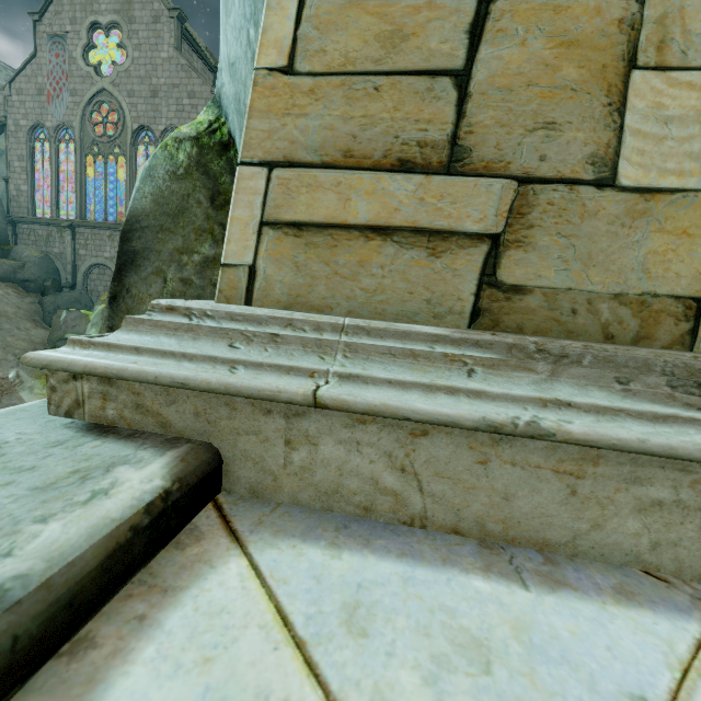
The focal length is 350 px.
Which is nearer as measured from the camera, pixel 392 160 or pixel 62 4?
pixel 392 160

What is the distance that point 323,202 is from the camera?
117 cm

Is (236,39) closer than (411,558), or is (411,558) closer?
(411,558)

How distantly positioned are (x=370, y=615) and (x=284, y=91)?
4.82 feet

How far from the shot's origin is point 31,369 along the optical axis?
64.3ft

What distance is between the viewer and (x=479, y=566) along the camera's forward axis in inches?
30.4

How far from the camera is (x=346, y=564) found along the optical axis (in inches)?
29.2

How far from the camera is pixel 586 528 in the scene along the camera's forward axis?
0.82m

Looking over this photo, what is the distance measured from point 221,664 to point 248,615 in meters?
0.09

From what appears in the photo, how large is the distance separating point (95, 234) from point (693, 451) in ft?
110

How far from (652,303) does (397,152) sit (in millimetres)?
894

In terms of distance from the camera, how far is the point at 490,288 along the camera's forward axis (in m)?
1.10

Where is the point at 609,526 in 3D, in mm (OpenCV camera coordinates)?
(599, 406, 810)

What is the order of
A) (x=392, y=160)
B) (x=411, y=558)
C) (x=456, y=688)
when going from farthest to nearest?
(x=392, y=160), (x=411, y=558), (x=456, y=688)

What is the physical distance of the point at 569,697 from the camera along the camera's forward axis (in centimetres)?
52

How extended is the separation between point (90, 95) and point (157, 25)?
6.86m

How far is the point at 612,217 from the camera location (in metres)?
1.04

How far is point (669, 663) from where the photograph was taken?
0.59m

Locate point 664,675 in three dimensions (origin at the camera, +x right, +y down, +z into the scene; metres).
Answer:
(0.51, 0.53, 0.57)

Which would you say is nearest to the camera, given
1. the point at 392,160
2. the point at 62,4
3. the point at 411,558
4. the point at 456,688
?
the point at 456,688

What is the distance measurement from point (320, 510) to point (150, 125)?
32.3m

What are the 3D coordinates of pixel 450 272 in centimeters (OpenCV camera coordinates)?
(32, -25, 111)

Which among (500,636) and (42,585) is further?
(500,636)
